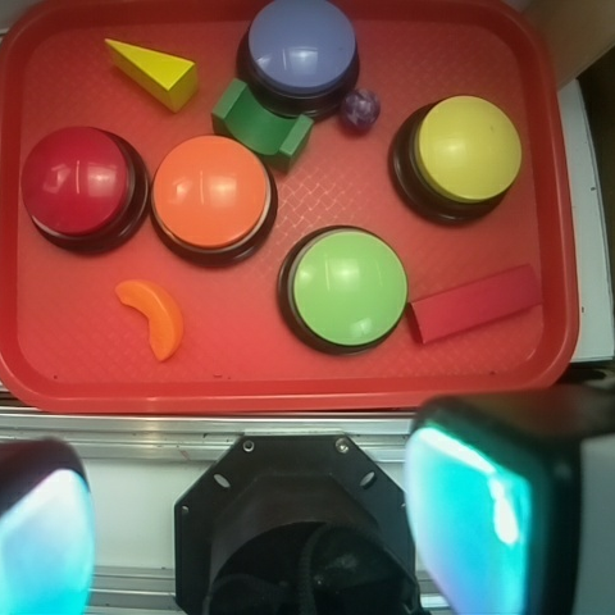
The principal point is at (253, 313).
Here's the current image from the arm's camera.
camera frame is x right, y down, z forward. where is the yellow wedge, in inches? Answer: (-2.4, -6.1, 10.4)
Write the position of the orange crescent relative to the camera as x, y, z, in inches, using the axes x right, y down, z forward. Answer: (-2.5, 0.1, 10.8)
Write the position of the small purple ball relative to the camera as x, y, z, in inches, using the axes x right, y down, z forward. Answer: (2.7, -5.3, 10.7)
